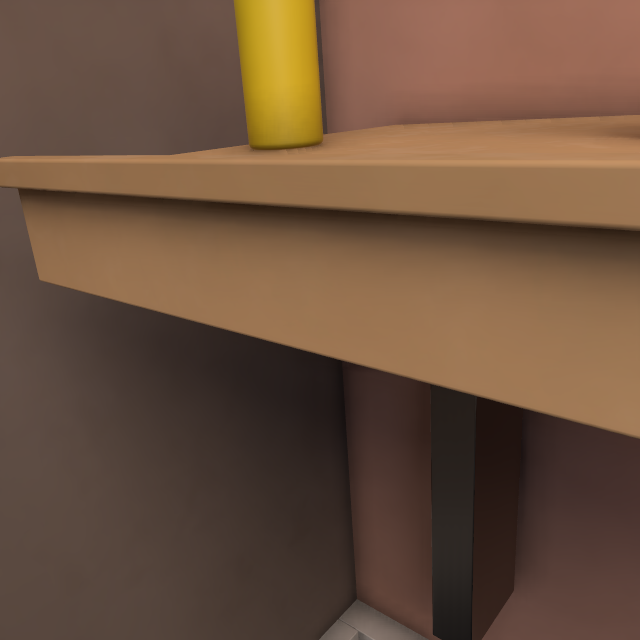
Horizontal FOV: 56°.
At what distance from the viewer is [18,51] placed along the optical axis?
46.4cm

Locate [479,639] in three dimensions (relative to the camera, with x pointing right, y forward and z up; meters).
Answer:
(0.184, 0.691, -0.368)

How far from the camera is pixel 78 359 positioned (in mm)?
547

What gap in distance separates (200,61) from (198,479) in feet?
1.470

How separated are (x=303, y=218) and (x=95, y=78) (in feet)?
1.234

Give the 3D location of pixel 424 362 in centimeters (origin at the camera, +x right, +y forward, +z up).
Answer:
(3.8, 21.8, -1.5)

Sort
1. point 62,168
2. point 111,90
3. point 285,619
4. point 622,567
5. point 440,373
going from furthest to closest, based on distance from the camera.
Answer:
1. point 285,619
2. point 622,567
3. point 111,90
4. point 62,168
5. point 440,373

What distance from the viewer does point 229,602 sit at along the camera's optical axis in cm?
76.3

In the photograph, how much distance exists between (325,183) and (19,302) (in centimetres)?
38.8

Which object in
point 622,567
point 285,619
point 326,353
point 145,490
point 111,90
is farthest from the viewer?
point 285,619

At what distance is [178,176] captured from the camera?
252mm

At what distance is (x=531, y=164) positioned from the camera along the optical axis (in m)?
0.157

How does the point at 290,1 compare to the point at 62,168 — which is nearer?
the point at 62,168

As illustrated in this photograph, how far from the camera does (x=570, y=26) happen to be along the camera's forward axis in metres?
0.547

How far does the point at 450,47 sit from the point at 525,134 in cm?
26.8

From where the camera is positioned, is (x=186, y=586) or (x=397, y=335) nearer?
(x=397, y=335)

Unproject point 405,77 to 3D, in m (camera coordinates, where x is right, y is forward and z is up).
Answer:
(0.095, 0.666, 0.269)

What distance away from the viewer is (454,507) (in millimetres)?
627

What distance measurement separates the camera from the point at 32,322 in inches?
20.01

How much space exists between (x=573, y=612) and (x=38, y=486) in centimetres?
63.6

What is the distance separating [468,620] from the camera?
0.664 m

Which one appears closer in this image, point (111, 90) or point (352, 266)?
point (352, 266)

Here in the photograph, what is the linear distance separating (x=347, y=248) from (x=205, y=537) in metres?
0.581
